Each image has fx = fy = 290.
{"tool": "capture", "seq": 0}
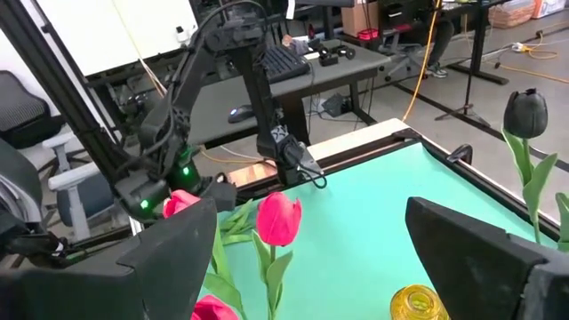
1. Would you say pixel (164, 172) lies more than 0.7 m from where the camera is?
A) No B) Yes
A
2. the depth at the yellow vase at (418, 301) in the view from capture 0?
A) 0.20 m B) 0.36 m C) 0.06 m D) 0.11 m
B
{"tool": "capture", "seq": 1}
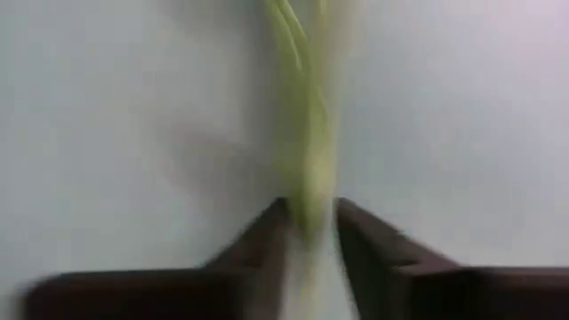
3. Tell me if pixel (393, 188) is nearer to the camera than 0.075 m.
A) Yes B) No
B
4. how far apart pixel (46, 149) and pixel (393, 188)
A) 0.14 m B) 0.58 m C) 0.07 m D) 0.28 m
A
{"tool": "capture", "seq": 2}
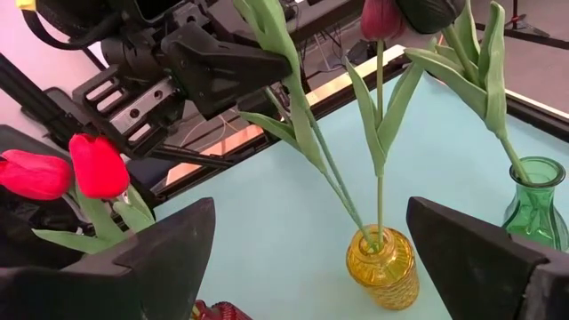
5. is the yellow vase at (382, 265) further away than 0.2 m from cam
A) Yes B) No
A
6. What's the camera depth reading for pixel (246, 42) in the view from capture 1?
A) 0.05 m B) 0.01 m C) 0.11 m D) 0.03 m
C
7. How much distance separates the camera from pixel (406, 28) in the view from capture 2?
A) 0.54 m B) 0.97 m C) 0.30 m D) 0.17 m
D
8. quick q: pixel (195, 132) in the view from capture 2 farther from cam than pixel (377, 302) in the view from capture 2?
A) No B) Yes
B
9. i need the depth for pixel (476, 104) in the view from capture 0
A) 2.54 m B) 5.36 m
A
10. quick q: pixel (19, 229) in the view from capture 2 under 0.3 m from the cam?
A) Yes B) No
B
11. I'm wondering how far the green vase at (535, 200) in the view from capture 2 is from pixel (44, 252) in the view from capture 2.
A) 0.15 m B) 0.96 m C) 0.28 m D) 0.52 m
B
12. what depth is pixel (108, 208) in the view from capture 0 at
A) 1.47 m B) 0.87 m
A
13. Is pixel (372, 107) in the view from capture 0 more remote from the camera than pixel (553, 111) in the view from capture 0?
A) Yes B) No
A
